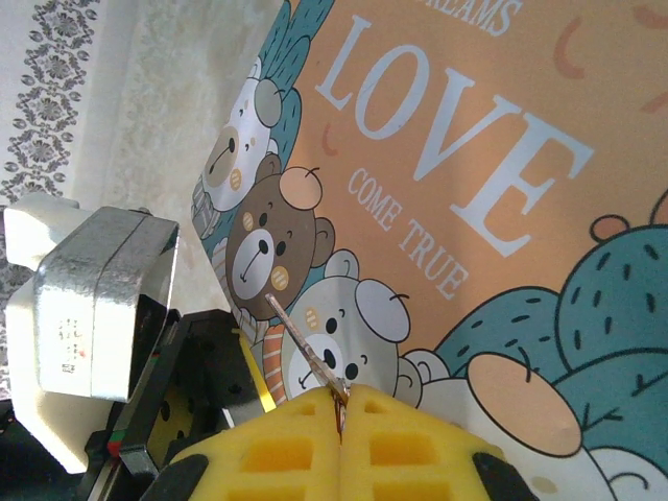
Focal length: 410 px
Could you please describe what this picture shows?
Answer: A gripper holds a thin, metallic-looking rod over a mat printed with cartoon bears, plants and lettering, with a pale surface and a patterned border off to the left.
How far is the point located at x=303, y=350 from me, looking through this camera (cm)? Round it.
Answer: 11
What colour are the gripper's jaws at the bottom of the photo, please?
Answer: Yellow
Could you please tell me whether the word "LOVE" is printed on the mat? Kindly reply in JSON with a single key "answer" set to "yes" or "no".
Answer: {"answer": "yes"}
